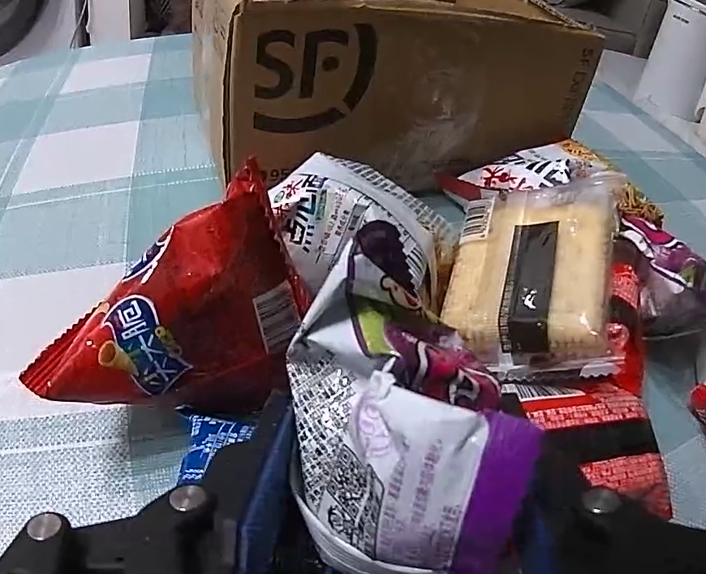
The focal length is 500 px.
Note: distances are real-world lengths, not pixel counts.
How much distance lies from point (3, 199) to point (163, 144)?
0.438 feet

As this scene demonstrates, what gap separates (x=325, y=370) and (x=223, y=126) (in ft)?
0.632

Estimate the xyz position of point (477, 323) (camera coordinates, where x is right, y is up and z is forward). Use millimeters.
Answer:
(52, -16, 207)

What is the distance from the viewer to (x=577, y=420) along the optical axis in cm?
17.9

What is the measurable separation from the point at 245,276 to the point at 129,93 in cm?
35.6

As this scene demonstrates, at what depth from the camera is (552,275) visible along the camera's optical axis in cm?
20.0

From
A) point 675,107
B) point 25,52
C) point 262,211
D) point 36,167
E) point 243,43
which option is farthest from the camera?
point 25,52

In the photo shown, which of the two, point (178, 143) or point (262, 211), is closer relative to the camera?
point (262, 211)

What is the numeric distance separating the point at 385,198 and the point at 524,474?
0.500 ft

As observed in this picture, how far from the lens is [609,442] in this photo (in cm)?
17.3

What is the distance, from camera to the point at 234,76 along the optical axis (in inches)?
9.29

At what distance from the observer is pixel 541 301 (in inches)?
7.72

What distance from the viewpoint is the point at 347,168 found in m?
0.222

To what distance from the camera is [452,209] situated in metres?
0.326

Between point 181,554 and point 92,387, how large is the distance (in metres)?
0.119

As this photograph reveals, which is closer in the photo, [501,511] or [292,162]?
[501,511]

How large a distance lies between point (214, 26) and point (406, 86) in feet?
0.390

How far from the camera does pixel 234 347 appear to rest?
18.1cm

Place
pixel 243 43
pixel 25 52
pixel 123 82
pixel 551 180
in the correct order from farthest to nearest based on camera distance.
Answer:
pixel 25 52, pixel 123 82, pixel 551 180, pixel 243 43

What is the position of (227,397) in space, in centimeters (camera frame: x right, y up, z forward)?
(-5.0, -4.4, 19.1)

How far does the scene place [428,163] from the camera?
0.324 m

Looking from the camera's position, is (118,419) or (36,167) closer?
(118,419)

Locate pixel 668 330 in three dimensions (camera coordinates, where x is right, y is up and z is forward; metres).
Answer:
(0.160, -0.023, 0.219)
